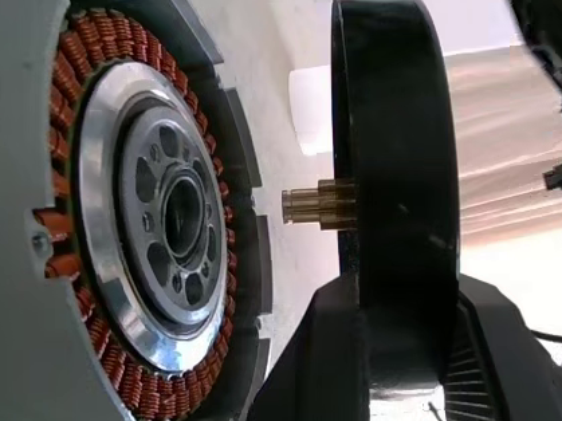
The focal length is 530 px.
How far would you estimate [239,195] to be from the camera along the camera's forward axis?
0.21 meters

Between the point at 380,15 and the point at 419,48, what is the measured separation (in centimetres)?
1.1

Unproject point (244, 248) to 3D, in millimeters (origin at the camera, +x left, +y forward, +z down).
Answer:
(14, 211, 15)

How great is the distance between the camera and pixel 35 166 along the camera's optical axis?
3.67 inches

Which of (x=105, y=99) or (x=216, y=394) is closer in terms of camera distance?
(x=105, y=99)

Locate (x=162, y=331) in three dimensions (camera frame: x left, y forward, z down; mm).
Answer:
(30, 136, 31)

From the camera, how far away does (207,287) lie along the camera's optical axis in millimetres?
161

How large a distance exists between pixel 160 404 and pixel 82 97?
7.6 cm

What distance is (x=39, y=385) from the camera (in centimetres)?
10.1

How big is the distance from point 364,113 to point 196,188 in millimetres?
90

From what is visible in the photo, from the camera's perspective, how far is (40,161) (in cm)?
9.3

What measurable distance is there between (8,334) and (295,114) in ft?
1.52

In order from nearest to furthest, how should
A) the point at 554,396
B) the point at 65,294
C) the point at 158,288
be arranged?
1. the point at 554,396
2. the point at 65,294
3. the point at 158,288

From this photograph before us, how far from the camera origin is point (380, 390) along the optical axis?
89 millimetres

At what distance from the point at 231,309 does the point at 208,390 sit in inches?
1.48

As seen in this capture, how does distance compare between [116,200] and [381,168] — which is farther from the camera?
[116,200]

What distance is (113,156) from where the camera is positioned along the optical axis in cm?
12.5

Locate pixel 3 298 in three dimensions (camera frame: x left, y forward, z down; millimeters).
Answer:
(47, 95, 15)

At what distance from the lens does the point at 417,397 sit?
90mm

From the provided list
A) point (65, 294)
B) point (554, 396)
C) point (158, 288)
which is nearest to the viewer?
point (554, 396)

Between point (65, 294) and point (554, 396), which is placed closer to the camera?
point (554, 396)

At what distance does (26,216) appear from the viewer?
93 millimetres

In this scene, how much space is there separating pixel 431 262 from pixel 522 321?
15 mm
